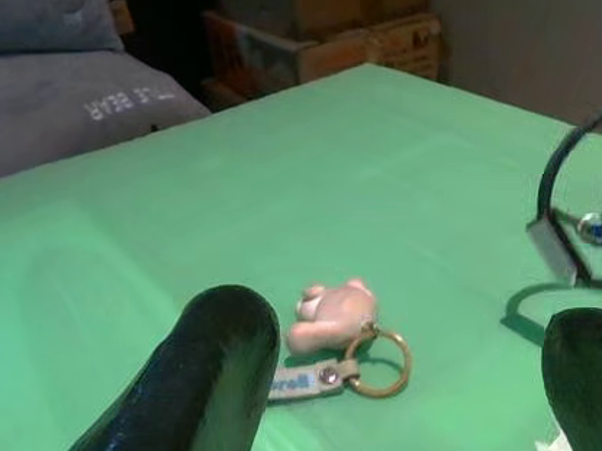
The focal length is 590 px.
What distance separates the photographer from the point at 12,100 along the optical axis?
0.70 metres

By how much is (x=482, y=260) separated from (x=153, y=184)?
0.24 m

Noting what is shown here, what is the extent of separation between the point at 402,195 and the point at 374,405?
0.17 meters

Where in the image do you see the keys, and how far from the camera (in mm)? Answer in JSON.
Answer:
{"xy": [334, 340], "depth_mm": 248}

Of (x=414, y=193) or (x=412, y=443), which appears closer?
(x=412, y=443)

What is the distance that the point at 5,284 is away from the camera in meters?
0.34

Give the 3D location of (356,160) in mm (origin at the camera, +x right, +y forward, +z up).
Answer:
(40, 424, 46)

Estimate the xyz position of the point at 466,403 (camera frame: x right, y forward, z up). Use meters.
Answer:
(0.065, 0.227, -0.071)

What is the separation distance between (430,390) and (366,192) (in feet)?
0.57

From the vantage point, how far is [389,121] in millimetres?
476

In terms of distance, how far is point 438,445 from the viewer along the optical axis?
212 mm

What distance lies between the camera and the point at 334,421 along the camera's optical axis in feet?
0.75

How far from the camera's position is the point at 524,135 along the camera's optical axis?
0.42m

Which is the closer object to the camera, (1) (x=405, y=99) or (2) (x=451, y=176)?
(2) (x=451, y=176)

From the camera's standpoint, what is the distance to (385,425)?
223 millimetres

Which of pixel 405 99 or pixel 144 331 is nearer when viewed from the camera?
pixel 144 331

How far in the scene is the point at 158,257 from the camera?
1.138 ft

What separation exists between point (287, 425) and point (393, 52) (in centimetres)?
86.8
